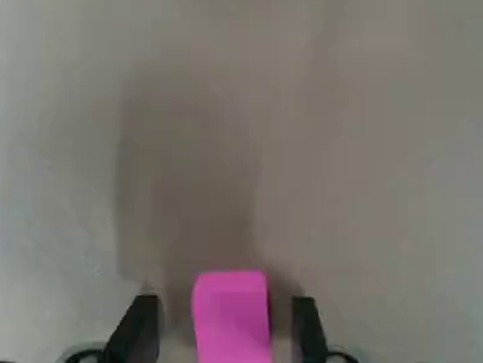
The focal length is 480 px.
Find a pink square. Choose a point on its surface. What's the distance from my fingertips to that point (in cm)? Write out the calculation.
Where the fingertips would meet: at (226, 319), depth ≈ 15.6 cm
Pink square: at (229, 299), depth ≈ 14.6 cm
Ahead = object depth - fingertip depth = 14.6 - 15.6 = -1.0 cm
Right of the fingertips ≈ 0.1 cm
Down from the fingertips ≈ -0.9 cm
Straight-line distance = √(ahead² + right² + down²) = √((-1.0)² + 0.1² + (-0.9)²) = 1.3 cm
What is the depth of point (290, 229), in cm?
15.1
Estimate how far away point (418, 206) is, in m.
0.15
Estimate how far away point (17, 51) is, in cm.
13.9
